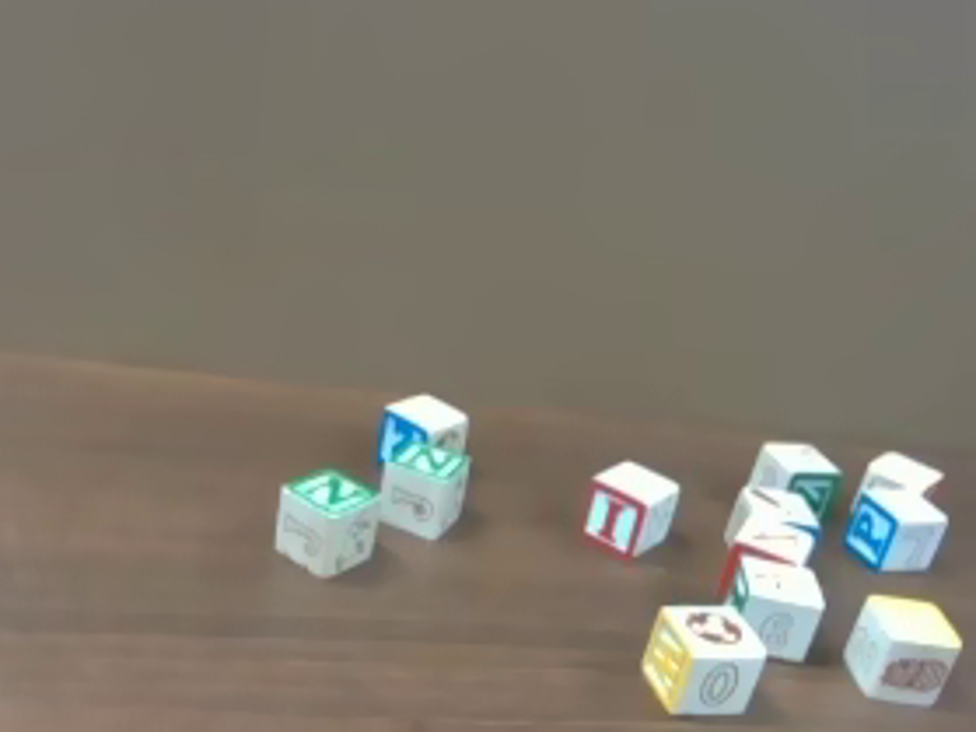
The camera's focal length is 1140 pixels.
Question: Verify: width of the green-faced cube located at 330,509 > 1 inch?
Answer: yes

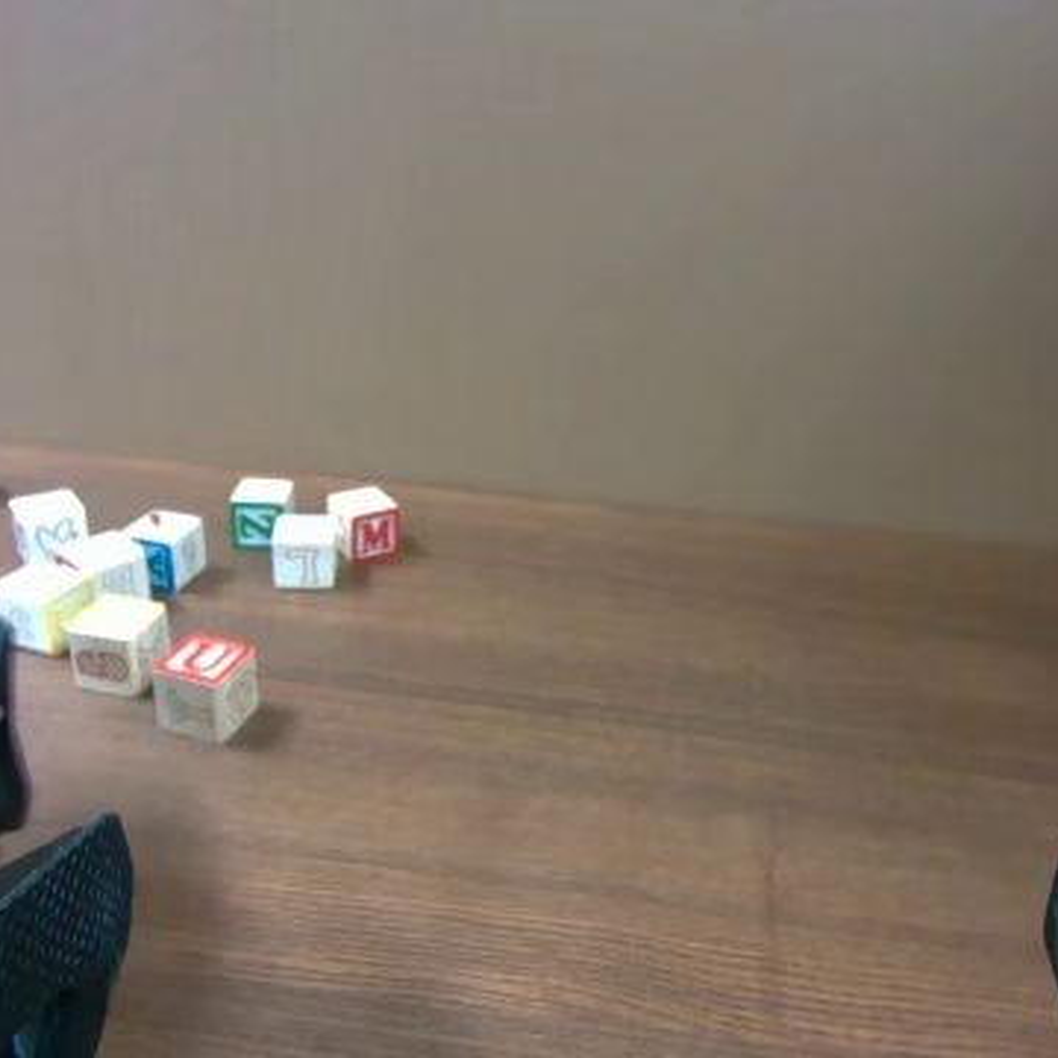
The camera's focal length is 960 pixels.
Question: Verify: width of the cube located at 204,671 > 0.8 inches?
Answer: yes

